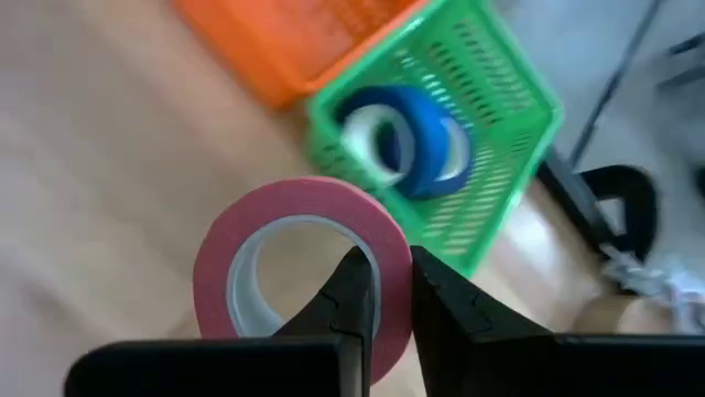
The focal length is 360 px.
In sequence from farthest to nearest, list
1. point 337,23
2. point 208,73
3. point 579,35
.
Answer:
point 579,35
point 337,23
point 208,73

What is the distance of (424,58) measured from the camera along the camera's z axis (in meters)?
0.258

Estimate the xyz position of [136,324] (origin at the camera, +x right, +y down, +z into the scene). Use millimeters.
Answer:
(-98, 55, 154)

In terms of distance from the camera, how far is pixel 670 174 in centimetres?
233.1

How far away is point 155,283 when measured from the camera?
0.527 feet

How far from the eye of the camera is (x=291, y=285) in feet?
0.625

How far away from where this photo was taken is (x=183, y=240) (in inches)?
6.68

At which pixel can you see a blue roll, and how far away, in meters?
(425,135), 0.199 meters

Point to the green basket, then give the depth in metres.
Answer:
(501, 121), 0.259 metres

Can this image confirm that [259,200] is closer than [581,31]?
Yes

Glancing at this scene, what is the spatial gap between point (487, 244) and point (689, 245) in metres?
2.934

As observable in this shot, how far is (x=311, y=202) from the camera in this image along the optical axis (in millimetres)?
95

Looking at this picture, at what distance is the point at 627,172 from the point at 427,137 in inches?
10.01

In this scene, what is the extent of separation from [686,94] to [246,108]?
3639 millimetres

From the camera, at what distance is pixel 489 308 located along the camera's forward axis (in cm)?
6.8

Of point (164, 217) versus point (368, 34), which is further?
point (368, 34)

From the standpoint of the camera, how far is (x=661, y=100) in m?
2.464

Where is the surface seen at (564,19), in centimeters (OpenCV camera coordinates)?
(117.4, -103.3, 202.7)

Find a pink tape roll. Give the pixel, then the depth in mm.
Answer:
(293, 259), 194 mm

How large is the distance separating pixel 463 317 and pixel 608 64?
2742 millimetres
